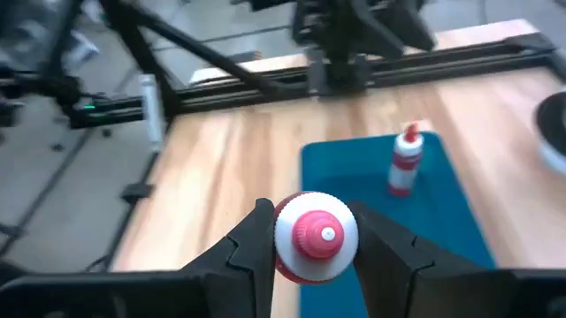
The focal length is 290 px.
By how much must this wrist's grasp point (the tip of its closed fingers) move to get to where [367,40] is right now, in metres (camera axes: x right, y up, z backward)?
(0.073, 0.140, -0.177)

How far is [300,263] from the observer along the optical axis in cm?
8.6

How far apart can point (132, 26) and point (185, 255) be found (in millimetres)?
396

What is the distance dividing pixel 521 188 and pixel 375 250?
0.412 metres

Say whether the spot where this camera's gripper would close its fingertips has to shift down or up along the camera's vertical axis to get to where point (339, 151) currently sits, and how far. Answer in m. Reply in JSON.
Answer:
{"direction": "up", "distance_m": 0.032}

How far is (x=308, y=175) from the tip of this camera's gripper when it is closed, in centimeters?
31.7

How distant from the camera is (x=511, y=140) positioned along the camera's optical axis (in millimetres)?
424

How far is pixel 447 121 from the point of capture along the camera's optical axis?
0.474 meters

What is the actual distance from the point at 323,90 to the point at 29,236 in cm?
162.6

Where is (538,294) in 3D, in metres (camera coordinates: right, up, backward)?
(0.032, -0.017, -0.035)

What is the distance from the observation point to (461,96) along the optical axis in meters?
0.506

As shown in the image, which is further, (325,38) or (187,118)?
(187,118)

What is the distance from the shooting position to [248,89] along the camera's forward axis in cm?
62.1

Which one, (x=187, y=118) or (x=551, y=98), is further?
(x=187, y=118)

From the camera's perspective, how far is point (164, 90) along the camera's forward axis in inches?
23.21

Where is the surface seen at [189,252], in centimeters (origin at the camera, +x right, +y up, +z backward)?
(-13.5, -13.1, -40.6)

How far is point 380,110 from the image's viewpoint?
0.523 metres

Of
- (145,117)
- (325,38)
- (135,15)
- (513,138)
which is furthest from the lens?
(145,117)

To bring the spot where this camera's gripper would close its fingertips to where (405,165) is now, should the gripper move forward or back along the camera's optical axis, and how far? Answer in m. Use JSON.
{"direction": "forward", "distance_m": 0.237}

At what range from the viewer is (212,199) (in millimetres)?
463

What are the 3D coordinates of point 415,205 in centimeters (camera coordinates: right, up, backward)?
(17.7, -6.1, -38.6)

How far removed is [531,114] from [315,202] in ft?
1.742

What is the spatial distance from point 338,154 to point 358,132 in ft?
0.341

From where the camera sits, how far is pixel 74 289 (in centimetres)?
3.5

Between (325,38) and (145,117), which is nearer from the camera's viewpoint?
(325,38)

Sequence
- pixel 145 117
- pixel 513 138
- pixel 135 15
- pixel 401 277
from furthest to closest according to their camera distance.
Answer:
pixel 145 117 → pixel 135 15 → pixel 513 138 → pixel 401 277

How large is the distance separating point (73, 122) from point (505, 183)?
0.851 m
